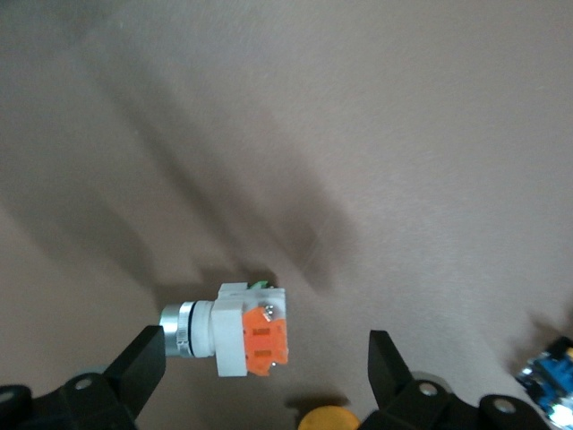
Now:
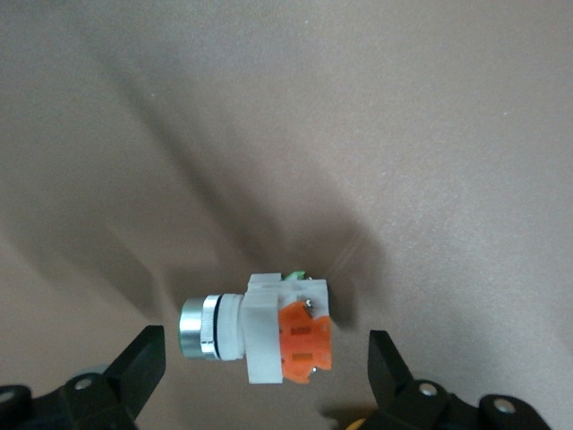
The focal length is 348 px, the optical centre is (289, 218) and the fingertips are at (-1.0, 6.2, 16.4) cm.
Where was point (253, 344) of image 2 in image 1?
[221, 343]
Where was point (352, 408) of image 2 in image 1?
[309, 398]
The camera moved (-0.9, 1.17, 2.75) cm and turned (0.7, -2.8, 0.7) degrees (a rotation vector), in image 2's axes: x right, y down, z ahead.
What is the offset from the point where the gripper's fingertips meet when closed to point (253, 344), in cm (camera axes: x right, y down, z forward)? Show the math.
Match in image 1: (221, 343)
Lens distortion: small
With the camera's turn undone = (221, 343) rotated by (-0.7, 2.8, -0.7) degrees = (240, 347)
Parallax in x = 240 − 253 = -13 px
Pixels from centre = 240 − 289 = -49 px
Depth = (focal length × move right − pixels from centre × move ahead) ÷ parallax = (348 × (-0.9) − (-49) × 2.75) ÷ (-13) = (-313.2 − (-134.75)) ÷ (-13) = -178.45 ÷ (-13) = 13.7 cm
Right of the camera = (x − centre x) × depth ÷ focal length = (253 − 289) × 13.7 ÷ 348 = -1.4 cm
Down from the camera = (y − centre y) × depth ÷ focal length = (344 − 218) × 13.7 ÷ 348 = 5.0 cm
Offset = (right, down, depth) − fingertips = (-1.4, 5.0, 13.7) − (-1.0, 6.2, 16.4) = (-0.4, -1.2, -2.7) cm
Between the fingers? maybe
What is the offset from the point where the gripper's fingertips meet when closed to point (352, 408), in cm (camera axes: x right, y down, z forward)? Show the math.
Match in image 1: (309, 398)
Lens distortion: small
With the camera's turn undone = (309, 398) rotated by (-0.7, 2.8, -0.7) degrees = (329, 404)
Parallax in x = 329 − 352 = -23 px
Pixels from centre = 329 − 289 = 40 px
Depth = (focal length × move right − pixels from centre × move ahead) ÷ parallax = (348 × (-0.9) − 40 × 2.75) ÷ (-23) = (-313.2 − 110) ÷ (-23) = -423.2 ÷ (-23) = 18.4 cm
Right of the camera = (x − centre x) × depth ÷ focal length = (352 − 289) × 18.4 ÷ 348 = 3.3 cm
Down from the camera = (y − centre y) × depth ÷ focal length = (408 − 218) × 18.4 ÷ 348 = 10.0 cm
Offset = (right, down, depth) − fingertips = (3.3, 10.0, 18.4) − (-1.0, 6.2, 16.4) = (4.3, 3.8, 2.0) cm
Between the fingers? no
